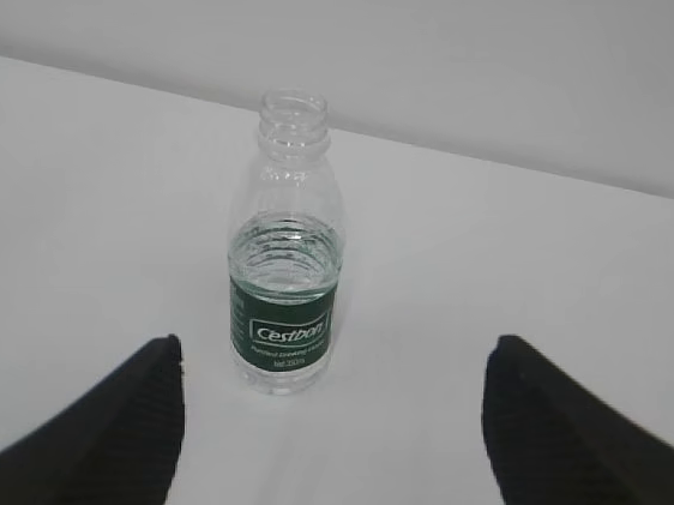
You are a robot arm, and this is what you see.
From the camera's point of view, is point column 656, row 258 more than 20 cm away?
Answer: Yep.
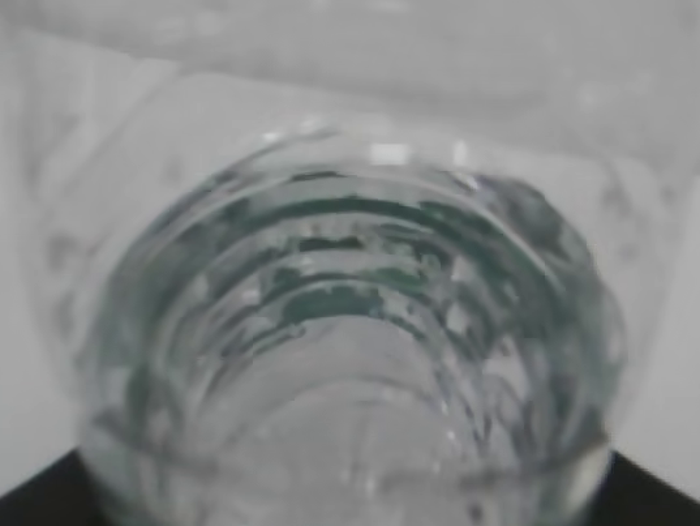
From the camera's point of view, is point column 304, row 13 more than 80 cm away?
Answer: Nope.
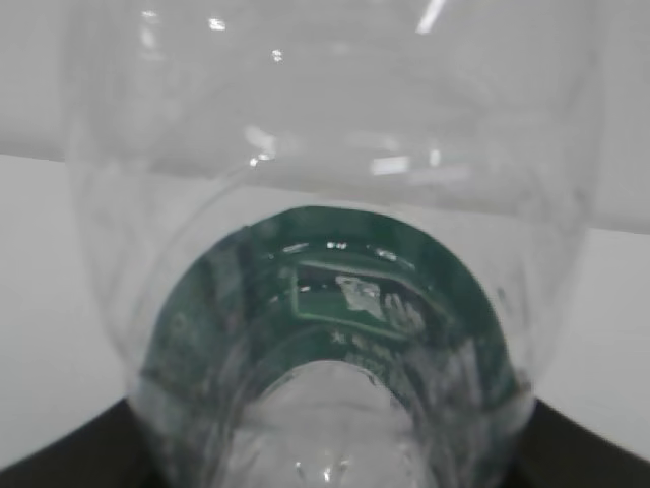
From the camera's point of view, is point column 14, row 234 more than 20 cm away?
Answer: Yep.
